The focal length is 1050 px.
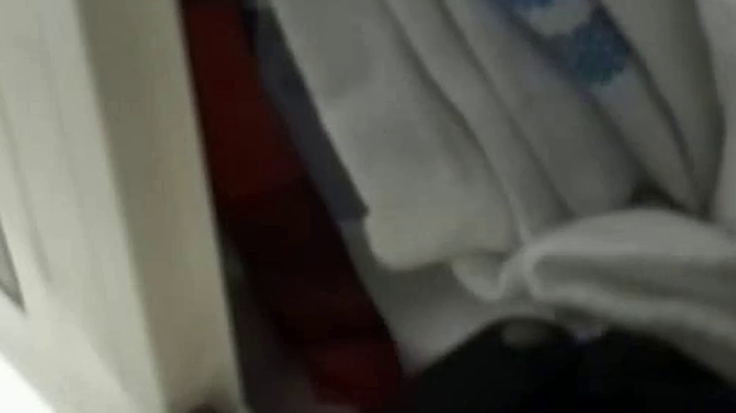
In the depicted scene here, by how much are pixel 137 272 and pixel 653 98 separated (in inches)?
3.52

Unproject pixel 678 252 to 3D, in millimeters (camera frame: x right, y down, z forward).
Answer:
(37, 6, 121)

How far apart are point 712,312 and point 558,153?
0.032 metres

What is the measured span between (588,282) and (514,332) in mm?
14

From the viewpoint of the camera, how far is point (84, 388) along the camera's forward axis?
226 mm

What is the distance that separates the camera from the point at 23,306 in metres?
0.238

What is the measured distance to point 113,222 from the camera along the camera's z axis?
174 mm

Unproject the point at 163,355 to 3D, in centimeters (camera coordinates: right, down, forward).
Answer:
(-3.4, 2.5, 18.7)

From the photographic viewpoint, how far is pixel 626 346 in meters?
0.122

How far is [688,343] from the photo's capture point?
0.120m

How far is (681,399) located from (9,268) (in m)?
0.170

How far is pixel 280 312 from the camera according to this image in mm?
213

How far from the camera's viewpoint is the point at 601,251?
126 millimetres

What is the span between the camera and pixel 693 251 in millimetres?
120

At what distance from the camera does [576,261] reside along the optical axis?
12.9 cm

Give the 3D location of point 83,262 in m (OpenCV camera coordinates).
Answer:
(-0.049, 0.010, 0.193)
